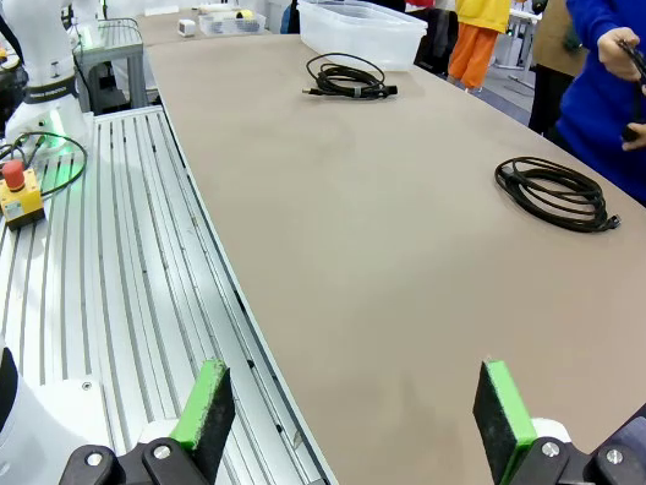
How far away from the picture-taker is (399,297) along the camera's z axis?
35.9cm

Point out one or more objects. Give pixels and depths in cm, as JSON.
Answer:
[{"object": "slatted metal deck", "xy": [107, 238], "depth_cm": 62.2}, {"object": "bin", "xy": [361, 23], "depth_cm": 80.3}]

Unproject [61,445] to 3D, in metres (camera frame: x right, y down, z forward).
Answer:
(-0.218, 0.163, 0.291)

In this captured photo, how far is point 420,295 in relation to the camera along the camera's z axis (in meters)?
0.363

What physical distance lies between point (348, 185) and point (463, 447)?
0.319m

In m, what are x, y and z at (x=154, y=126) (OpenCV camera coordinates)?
(-0.393, -0.272, 0.956)

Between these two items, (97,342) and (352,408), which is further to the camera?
(97,342)

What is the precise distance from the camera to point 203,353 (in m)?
0.467

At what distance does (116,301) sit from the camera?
0.522m

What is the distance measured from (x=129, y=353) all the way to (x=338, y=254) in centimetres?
26.9

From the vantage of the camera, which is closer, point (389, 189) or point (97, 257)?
point (389, 189)

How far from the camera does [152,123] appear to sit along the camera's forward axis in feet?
3.206

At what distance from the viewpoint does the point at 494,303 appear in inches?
14.21

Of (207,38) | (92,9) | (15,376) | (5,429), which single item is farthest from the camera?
(92,9)

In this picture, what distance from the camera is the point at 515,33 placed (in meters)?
4.718

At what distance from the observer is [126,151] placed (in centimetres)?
86.0

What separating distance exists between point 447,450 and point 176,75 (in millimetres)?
822

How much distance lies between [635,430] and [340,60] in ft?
4.079
